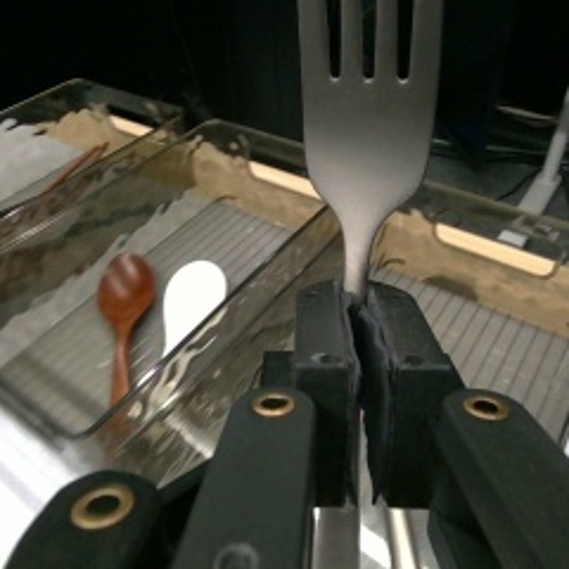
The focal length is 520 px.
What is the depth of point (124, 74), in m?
1.419
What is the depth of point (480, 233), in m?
0.340
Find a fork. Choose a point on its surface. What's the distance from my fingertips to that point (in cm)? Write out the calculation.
Where the fingertips would meet: pixel (339, 314), depth ≈ 11.2 cm
Fork: pixel (366, 112), depth ≈ 8.2 cm
Forward = object depth − fingertip depth = 8.2 − 11.2 = -3.0 cm
Right of the fingertips ≈ 0.2 cm
Down from the fingertips ≈ -3.4 cm
Distance = √(forward² + right² + down²) = √((-3.0)² + 0.2² + (-3.4)²) = 4.5 cm
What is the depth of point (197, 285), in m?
0.364
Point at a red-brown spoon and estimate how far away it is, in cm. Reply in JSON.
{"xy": [126, 292], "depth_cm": 36.7}
